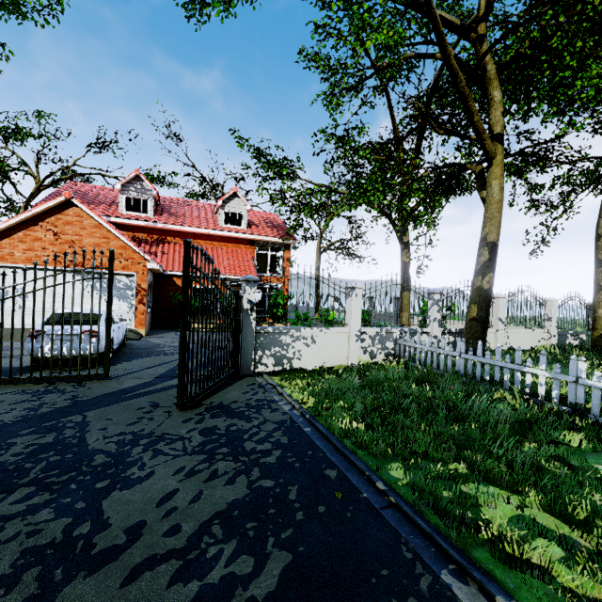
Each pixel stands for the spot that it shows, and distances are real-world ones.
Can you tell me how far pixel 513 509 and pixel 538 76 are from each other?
1554 cm

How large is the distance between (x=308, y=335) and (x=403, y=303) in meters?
11.5

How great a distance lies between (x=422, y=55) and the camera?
12.6m

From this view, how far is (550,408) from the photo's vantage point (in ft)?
17.6

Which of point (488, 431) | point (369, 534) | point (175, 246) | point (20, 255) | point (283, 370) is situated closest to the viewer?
point (369, 534)

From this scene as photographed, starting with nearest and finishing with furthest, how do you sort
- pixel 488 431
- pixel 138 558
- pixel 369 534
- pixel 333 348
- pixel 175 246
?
pixel 138 558 → pixel 369 534 → pixel 488 431 → pixel 333 348 → pixel 175 246

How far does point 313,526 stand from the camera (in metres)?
2.72

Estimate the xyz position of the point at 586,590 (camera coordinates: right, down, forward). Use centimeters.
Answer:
(206, 209, 217)

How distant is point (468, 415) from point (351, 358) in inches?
162

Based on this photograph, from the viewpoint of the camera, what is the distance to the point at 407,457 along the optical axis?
392cm

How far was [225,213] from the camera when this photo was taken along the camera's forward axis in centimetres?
2116

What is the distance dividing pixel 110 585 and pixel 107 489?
120 centimetres

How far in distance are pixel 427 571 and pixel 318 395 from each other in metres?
4.25

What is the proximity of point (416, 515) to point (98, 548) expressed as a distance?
2740 mm

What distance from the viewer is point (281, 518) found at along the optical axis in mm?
2793

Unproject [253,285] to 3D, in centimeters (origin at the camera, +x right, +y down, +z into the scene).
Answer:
(-126, -41, 796)

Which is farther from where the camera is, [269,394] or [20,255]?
[20,255]

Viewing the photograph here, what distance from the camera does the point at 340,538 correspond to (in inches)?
102

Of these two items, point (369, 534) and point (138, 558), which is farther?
point (369, 534)

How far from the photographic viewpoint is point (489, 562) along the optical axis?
244 cm

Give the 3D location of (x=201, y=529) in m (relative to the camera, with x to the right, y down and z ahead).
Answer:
(-0.86, 1.99, 2.62)

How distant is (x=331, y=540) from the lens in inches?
101
